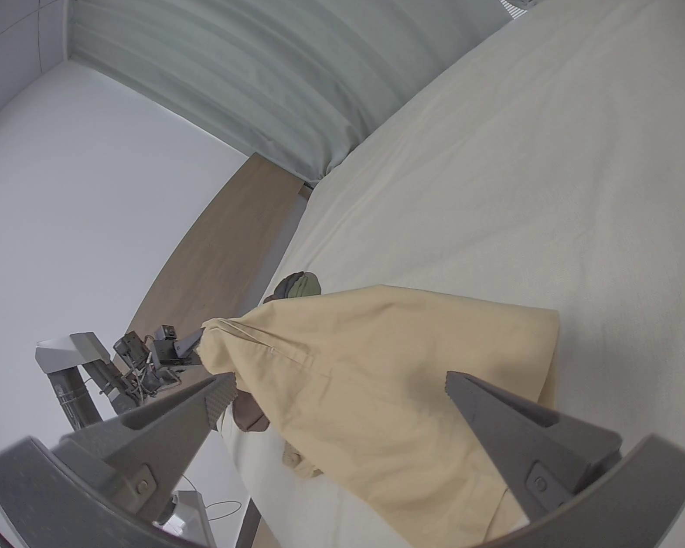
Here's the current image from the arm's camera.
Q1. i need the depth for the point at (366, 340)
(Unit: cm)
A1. Roughly 22.6 centimetres.

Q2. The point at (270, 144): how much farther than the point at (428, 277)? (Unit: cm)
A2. Roughly 95.2 centimetres.

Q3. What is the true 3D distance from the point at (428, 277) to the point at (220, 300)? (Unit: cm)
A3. Roughly 95.8 centimetres in a straight line.

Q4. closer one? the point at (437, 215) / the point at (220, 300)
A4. I'd say the point at (437, 215).

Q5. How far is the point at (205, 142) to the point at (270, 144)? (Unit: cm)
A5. It comes to 44.5 centimetres.

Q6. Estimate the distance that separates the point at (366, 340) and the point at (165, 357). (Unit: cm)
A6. Looks like 33.5 centimetres.

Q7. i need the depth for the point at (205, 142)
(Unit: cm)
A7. Its depth is about 118.4 centimetres.

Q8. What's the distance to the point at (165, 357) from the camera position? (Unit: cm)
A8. That's 30.2 centimetres.

